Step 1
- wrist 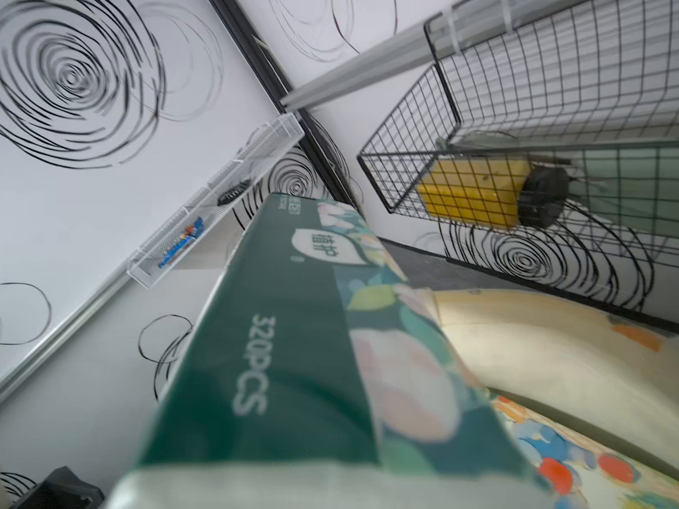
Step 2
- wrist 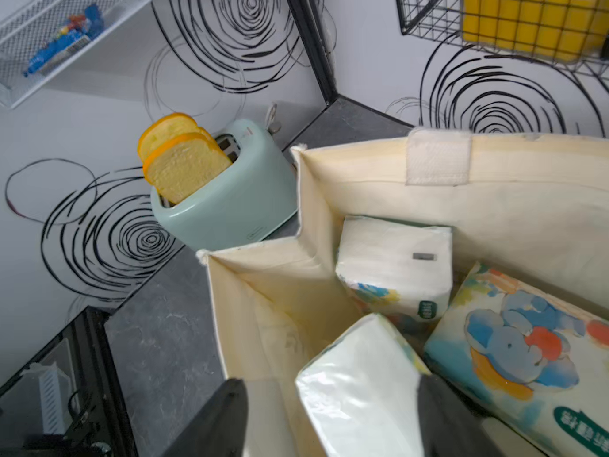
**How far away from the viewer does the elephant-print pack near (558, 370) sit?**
179 mm.

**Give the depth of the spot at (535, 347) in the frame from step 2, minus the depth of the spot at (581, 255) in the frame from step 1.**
-279 mm.

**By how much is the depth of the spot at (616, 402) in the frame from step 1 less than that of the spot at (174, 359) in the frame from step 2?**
335 mm.

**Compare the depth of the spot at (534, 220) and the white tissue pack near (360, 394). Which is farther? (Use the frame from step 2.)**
The spot at (534, 220).

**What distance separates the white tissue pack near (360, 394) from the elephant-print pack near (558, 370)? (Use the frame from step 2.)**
139 mm.

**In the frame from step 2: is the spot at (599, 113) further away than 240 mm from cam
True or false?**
True.

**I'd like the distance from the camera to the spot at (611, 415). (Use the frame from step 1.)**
228 mm.

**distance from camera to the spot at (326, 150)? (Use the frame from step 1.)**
749 mm.

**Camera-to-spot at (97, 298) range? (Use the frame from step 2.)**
705 mm.

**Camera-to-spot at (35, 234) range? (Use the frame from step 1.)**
468 mm.

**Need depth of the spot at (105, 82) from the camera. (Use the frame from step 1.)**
484 mm.

